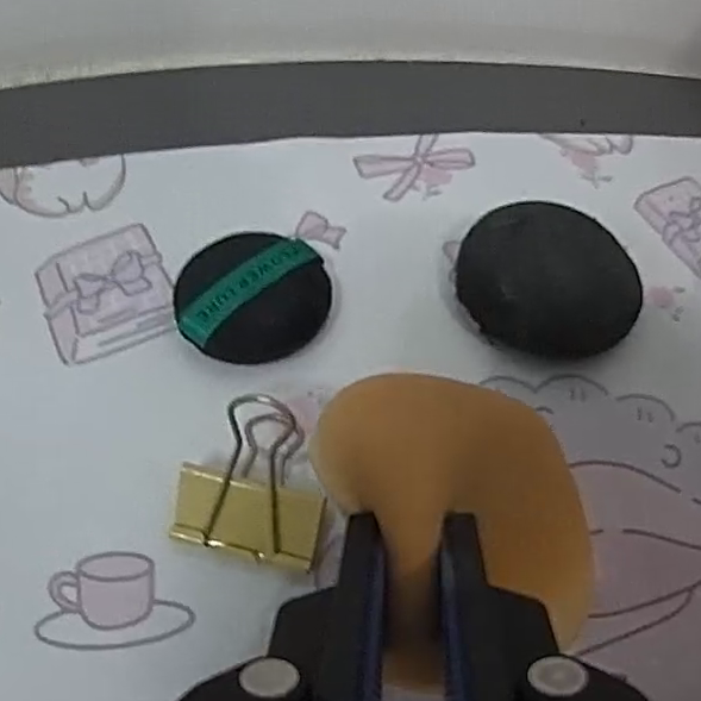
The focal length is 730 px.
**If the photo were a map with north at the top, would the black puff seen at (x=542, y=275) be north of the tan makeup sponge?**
yes

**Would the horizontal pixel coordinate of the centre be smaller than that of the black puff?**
yes

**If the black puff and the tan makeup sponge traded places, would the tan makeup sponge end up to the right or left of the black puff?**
right

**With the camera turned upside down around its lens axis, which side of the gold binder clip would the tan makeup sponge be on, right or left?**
left

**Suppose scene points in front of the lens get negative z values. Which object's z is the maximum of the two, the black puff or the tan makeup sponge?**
the tan makeup sponge

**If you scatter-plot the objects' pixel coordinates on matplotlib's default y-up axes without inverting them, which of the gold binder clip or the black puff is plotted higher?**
the gold binder clip

